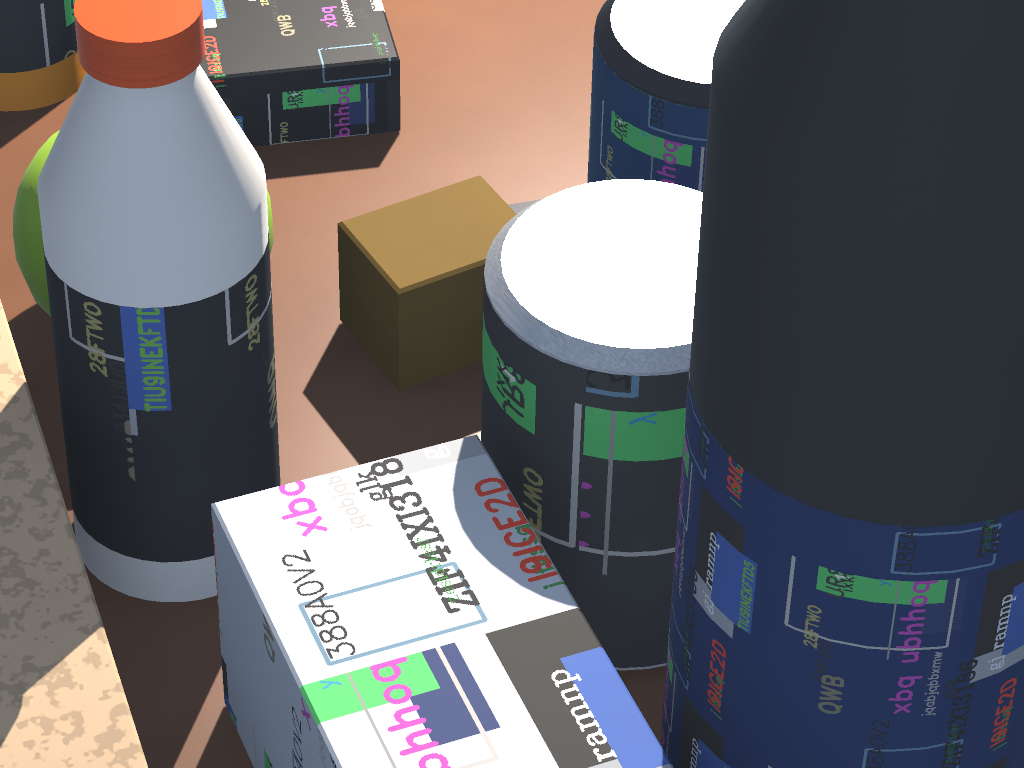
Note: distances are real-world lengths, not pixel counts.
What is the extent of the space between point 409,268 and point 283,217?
3.56 inches

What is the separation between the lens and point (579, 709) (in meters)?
0.66

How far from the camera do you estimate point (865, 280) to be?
21.70 inches

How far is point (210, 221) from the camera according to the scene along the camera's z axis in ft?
2.33

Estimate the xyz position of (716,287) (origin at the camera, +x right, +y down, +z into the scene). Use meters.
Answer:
(0.041, -0.019, 0.586)

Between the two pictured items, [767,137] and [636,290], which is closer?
[767,137]

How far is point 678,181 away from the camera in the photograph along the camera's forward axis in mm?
775

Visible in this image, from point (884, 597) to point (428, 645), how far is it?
0.12 m

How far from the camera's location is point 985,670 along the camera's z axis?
0.62 m

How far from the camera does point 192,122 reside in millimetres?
703

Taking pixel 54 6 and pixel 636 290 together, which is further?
pixel 54 6

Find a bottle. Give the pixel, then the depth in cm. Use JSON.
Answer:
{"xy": [157, 300], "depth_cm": 71.7}

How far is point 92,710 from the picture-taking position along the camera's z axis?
0.67 metres

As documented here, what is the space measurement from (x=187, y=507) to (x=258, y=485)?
0.071 feet

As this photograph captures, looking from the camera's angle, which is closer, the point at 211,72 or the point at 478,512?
the point at 478,512

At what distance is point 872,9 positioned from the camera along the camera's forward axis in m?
0.53

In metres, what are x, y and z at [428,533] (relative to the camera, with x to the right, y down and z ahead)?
(-0.020, 0.036, 0.704)

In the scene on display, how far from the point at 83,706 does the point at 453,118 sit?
33.1 centimetres
